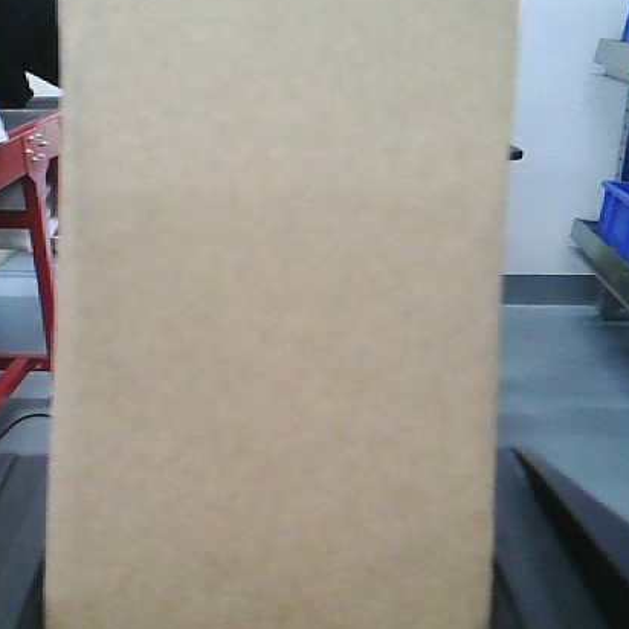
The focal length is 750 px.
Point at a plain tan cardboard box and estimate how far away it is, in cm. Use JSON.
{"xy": [289, 119], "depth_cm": 8.2}
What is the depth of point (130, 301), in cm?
8.2
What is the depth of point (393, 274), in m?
0.083
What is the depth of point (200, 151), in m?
0.082
